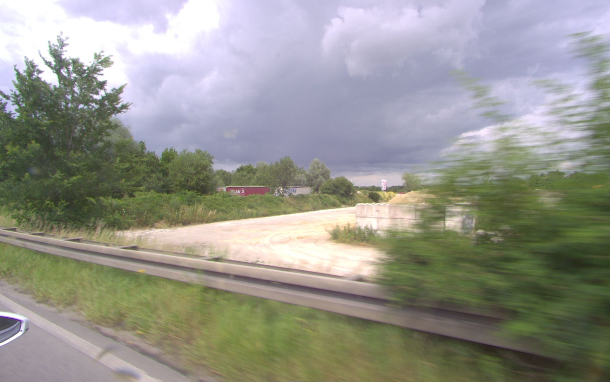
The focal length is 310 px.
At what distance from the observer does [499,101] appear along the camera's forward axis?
2306mm

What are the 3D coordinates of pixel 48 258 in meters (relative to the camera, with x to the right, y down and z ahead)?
(-5.31, 1.24, 6.46)

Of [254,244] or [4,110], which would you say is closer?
[4,110]

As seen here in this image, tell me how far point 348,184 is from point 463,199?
77.7 meters

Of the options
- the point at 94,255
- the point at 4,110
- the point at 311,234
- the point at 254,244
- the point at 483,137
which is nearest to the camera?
the point at 483,137

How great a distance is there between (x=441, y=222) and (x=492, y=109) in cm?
95

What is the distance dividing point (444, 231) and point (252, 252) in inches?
627

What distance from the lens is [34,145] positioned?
1171 centimetres

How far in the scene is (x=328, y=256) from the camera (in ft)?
52.8

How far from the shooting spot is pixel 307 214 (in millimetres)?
50797

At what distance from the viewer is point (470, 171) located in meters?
2.10

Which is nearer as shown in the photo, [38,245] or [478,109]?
[478,109]

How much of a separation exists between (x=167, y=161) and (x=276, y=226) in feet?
113

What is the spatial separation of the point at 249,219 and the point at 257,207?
6598 millimetres

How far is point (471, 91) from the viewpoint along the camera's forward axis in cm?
249

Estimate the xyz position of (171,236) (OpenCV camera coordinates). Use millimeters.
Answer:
(-11050, 3115, 25681)

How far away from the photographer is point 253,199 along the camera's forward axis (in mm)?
50819

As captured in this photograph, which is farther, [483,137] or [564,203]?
[483,137]

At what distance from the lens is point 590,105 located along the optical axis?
2319mm

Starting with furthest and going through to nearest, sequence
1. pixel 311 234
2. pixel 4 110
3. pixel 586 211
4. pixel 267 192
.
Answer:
pixel 267 192, pixel 311 234, pixel 4 110, pixel 586 211

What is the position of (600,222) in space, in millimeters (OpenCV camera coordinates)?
(1436, 120, 1515)

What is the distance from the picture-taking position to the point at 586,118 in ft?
7.05

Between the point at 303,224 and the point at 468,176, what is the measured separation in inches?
1273
